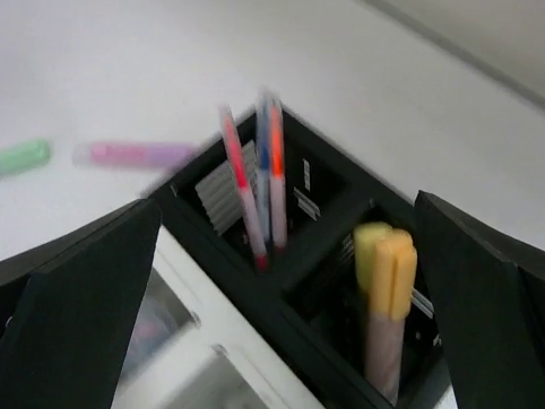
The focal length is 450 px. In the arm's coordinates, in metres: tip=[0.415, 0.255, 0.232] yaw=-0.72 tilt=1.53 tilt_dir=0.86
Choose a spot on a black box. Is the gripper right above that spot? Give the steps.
Black box: pixel (301, 294)
Going straight down, the gripper lands at: (298, 306)
Error right in the image ≈ 0.001 m
Error up in the image ≈ 0.011 m
Image right, in the arm's axes = (cos(yaw), sin(yaw)) = (cos(-0.72), sin(-0.72)) = (0.752, -0.659)
Image up, in the arm's axes = (-sin(yaw), cos(yaw)) = (0.659, 0.752)
Move = error right × image right + error up × image up = 0.001 × (0.752, -0.659) + 0.011 × (0.659, 0.752) = (0.008, 0.008) m
Goal = tip + move = (0.415, 0.255) + (0.008, 0.008) = (0.423, 0.263) m
Distance to move = √(0.008² + 0.008²) = 0.011 m
Lined up (within 0.02 m)? 0.011 < 0.02, so yes
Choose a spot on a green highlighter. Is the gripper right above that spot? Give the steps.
Green highlighter: pixel (24, 156)
Going straight down, the gripper lands at: (298, 306)
Error right in the image ≈ -0.266 m
Error up in the image ≈ 0.176 m
Image right, in the arm's axes = (cos(yaw), sin(yaw)) = (cos(-0.72), sin(-0.72)) = (0.752, -0.659)
Image up, in the arm's axes = (-sin(yaw), cos(yaw)) = (0.659, 0.752)
Move = error right × image right + error up × image up = -0.266 × (0.752, -0.659) + 0.176 × (0.659, 0.752) = (-0.084, 0.308) m
Goal = tip + move = (0.415, 0.255) + (-0.084, 0.308) = (0.331, 0.563) m
Distance to move = √((-0.084)² + 0.308²) = 0.319 m
Lined up (within 0.02 m)? 0.319 ≥ 0.02, so no
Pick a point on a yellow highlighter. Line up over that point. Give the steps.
Yellow highlighter: pixel (396, 257)
Going straight down, the gripper lands at: (298, 306)
Error right in the image ≈ 0.050 m
Error up in the image ≈ 0.017 m
Image right, in the arm's axes = (cos(yaw), sin(yaw)) = (cos(-0.72), sin(-0.72)) = (0.752, -0.659)
Image up, in the arm's axes = (-sin(yaw), cos(yaw)) = (0.659, 0.752)
Move = error right × image right + error up × image up = 0.050 × (0.752, -0.659) + 0.017 × (0.659, 0.752) = (0.049, -0.020) m
Goal = tip + move = (0.415, 0.255) + (0.049, -0.020) = (0.464, 0.235) m
Distance to move = √(0.049² + (-0.020)²) = 0.053 m
Lined up before the move (within 0.02 m)? 0.053 ≥ 0.02, so no
